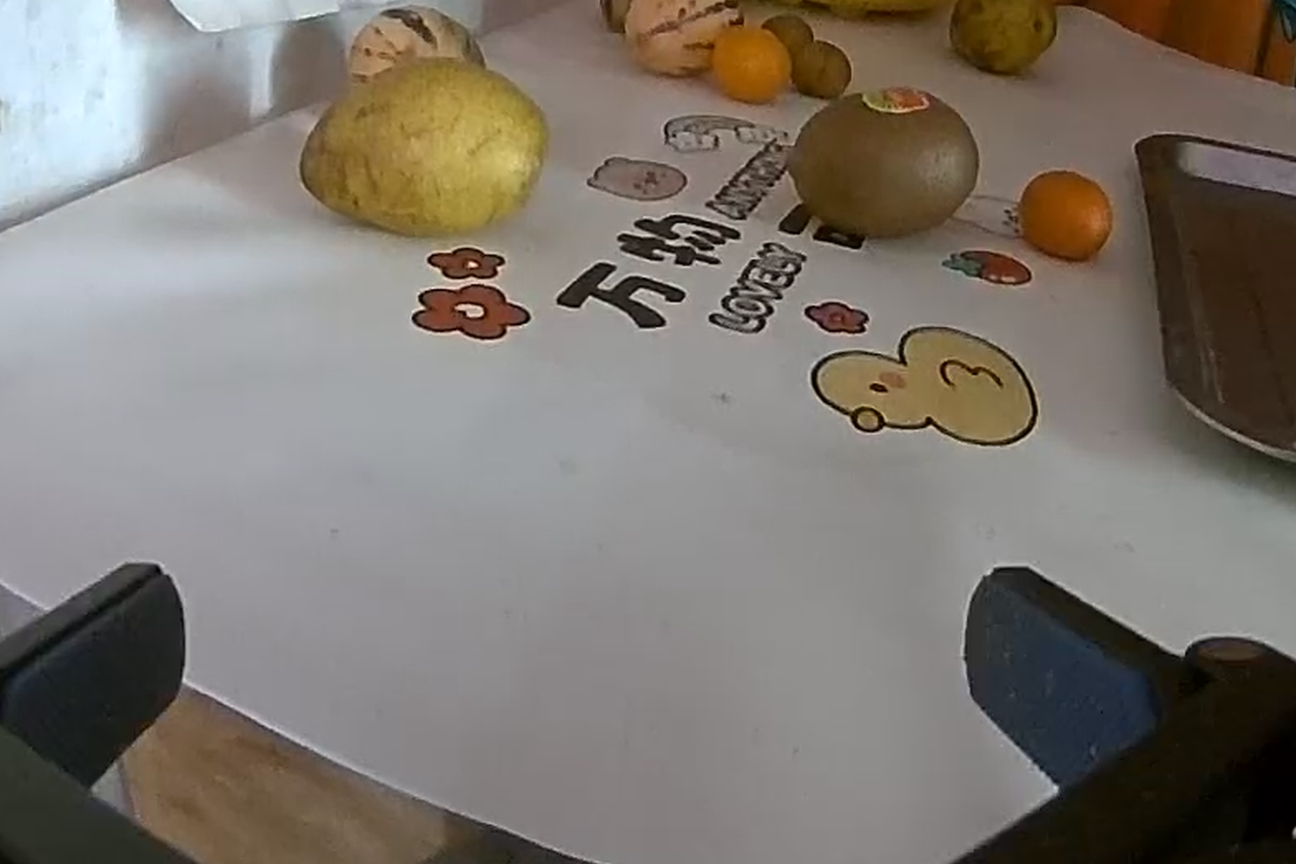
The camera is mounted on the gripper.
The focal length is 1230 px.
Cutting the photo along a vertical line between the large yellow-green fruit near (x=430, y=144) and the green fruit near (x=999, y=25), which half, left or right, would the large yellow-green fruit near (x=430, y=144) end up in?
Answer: Left
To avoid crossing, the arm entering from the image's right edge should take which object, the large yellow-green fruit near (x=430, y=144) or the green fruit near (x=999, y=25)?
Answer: The green fruit
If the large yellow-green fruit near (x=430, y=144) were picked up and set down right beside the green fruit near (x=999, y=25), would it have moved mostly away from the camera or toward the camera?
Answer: Away from the camera
